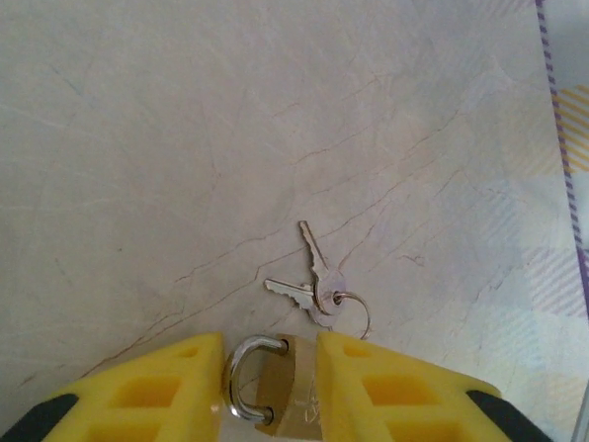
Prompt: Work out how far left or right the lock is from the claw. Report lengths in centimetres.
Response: 0.4 to the right

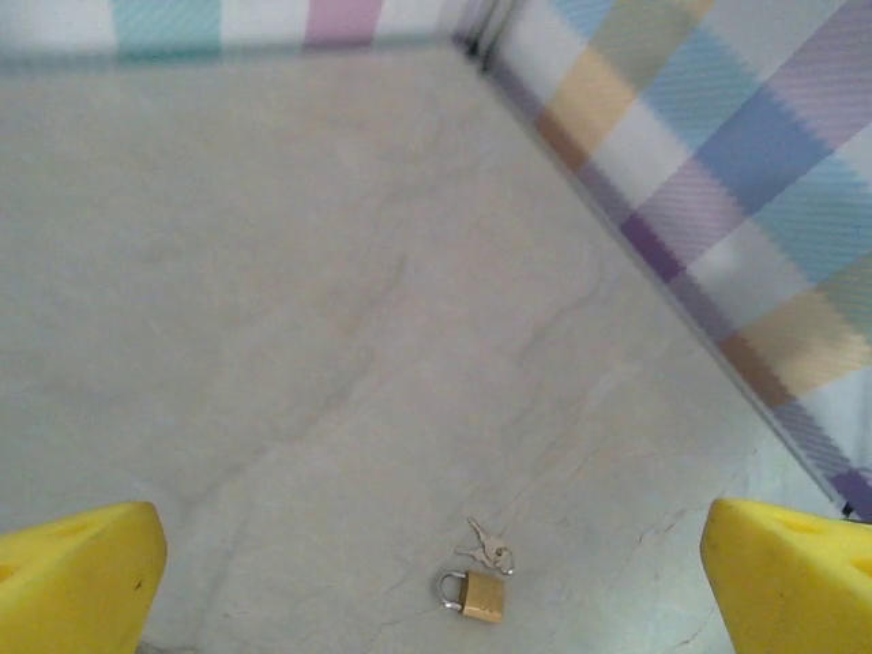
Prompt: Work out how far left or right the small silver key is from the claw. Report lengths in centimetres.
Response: 4.0 to the right

